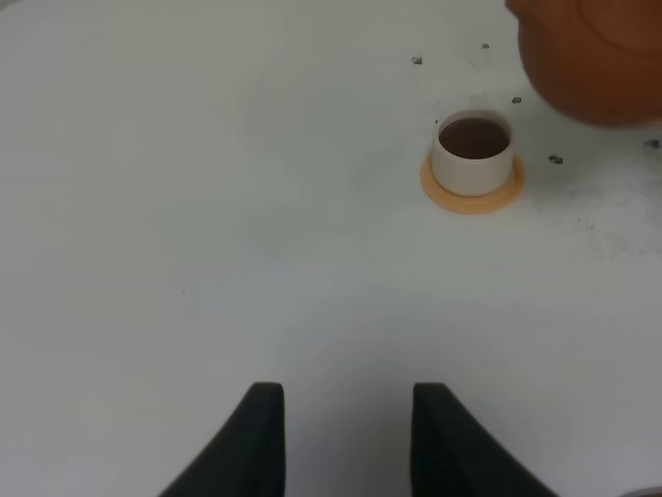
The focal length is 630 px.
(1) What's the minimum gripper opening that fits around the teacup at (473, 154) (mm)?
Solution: 53 mm
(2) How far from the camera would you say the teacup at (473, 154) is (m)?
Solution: 0.442 m
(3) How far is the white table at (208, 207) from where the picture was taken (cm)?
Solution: 46.0 cm
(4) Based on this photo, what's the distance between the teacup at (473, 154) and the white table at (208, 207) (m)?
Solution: 0.194 m
